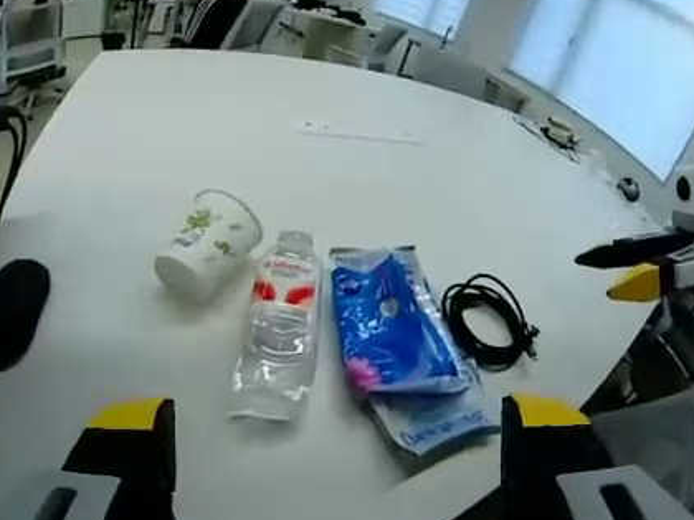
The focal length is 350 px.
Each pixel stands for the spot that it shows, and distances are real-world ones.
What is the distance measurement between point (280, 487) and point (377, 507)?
0.07 meters

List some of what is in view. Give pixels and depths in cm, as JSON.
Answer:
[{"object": "white table", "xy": [346, 154], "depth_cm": 55.2}]

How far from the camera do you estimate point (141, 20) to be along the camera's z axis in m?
2.64

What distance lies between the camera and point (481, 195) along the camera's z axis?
60.6 cm

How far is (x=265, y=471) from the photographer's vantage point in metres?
0.20

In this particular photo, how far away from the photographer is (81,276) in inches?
9.59

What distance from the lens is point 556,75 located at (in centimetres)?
214.3

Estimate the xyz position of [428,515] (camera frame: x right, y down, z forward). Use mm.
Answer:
(59, 184, 197)

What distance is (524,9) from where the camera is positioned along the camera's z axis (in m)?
2.15

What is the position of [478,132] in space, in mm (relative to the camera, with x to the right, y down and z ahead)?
(400, -382, 957)

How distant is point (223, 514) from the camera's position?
164 millimetres

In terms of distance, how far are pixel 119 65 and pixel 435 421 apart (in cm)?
94.8

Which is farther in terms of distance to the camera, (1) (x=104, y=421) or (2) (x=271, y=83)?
(2) (x=271, y=83)

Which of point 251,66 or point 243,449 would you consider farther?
point 251,66

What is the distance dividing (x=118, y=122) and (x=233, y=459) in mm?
510

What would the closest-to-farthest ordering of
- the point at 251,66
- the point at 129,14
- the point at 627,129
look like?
the point at 251,66 < the point at 627,129 < the point at 129,14

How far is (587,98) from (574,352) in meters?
2.61

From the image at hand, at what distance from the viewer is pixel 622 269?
0.61 meters
